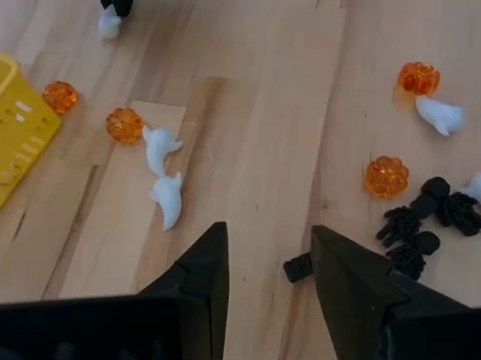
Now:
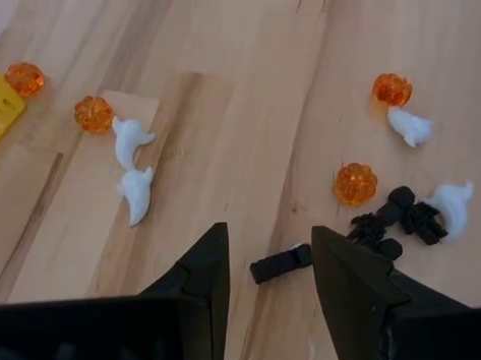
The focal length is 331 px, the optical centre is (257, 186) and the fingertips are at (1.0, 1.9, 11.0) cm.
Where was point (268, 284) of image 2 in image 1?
[303, 283]
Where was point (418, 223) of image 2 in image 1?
[455, 214]
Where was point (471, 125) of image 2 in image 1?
out of view
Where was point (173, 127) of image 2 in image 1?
[200, 133]
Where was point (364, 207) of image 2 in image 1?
[397, 201]
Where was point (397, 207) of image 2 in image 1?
[431, 199]
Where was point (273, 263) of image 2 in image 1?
[306, 262]
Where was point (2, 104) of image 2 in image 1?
[41, 122]
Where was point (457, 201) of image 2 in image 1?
out of view
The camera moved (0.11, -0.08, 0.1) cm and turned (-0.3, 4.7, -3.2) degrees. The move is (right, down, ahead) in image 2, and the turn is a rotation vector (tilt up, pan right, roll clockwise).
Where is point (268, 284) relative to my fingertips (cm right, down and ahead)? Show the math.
Same point in image 1: (303, 283)
Lens distortion: small
Without the rotation = (303, 283) rotated by (0.3, -4.7, 3.2) degrees = (270, 282)
Shift in x = 270 − 268 = 2 px, too small to triangulate
Depth ≈ 17.9 cm
Right of the camera = (x − centre x) × depth ÷ focal length = (268 − 257) × 17.9 ÷ 331 = 0.6 cm
Down from the camera = (y − centre y) × depth ÷ focal length = (284 − 186) × 17.9 ÷ 331 = 5.3 cm
From the fingertips = (right, down, depth) − fingertips = (0.6, 5.3, 17.9) − (1.0, 1.9, 11.0) = (-0.4, 3.4, 6.9) cm
Is that point where the fingertips would close? no
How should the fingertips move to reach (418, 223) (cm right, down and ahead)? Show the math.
Same point in image 1: (455, 214)
Lens distortion: small
Without the rotation = (455, 214) rotated by (0.3, -4.7, 3.2) degrees = (418, 221)
Shift in y = 221 − 223 = -2 px, too small to triangulate
Depth ≈ 17.5 cm
Right of the camera = (x − centre x) × depth ÷ focal length = (418 − 257) × 17.5 ÷ 331 = 8.5 cm
Down from the camera = (y − centre y) × depth ÷ focal length = (223 − 186) × 17.5 ÷ 331 = 2.0 cm
From the fingertips = (right, down, depth) − fingertips = (8.5, 2.0, 17.5) − (1.0, 1.9, 11.0) = (7.5, 0.1, 6.5) cm
Is that point where the fingertips would close? no
